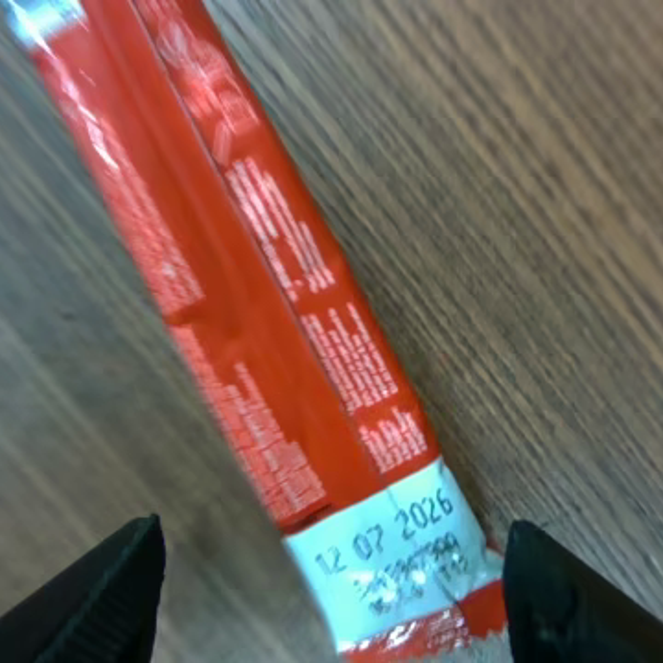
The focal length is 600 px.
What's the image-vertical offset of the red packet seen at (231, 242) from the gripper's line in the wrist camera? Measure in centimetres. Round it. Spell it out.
Five centimetres up
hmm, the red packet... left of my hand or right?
Left
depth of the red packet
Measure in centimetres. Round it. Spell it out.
Nine centimetres
